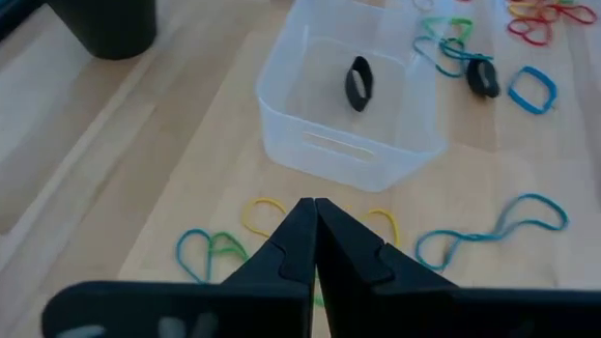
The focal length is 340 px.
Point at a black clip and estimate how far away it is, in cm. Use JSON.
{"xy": [358, 101], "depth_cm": 33.0}
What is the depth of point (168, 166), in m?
0.298
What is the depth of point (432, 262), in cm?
27.1
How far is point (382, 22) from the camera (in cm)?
37.1
